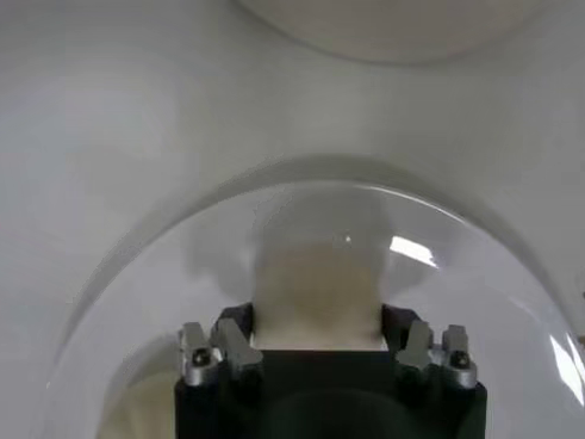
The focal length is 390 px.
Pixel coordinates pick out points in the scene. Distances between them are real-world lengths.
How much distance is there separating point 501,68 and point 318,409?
253mm

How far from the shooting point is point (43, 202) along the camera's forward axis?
0.238m

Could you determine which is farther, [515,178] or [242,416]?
[515,178]

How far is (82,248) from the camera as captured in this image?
0.776ft

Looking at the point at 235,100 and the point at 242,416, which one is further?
the point at 235,100

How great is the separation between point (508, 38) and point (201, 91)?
0.698 feet

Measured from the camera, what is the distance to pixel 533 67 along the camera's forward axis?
0.266 metres

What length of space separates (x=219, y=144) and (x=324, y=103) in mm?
73

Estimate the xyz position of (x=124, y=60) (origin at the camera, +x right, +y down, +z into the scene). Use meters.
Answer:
(-0.108, -0.102, 0.251)

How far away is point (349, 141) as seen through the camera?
9.95 inches

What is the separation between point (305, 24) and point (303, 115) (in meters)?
0.059

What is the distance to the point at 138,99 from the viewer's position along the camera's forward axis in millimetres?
248

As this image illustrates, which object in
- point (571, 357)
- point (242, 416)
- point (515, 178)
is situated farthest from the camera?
point (515, 178)

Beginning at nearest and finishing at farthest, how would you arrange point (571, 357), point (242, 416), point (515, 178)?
1. point (242, 416)
2. point (571, 357)
3. point (515, 178)

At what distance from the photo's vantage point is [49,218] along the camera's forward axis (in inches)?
9.34

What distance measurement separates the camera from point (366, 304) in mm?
240

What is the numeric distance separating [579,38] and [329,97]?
0.185m

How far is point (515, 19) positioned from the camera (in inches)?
10.44

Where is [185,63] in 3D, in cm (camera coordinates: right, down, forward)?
(-6.9, -10.0, 25.2)

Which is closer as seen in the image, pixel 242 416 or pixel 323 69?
pixel 242 416

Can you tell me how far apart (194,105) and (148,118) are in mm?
30

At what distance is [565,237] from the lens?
254mm

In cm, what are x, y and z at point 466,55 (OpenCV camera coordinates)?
(11.9, -11.2, 26.4)
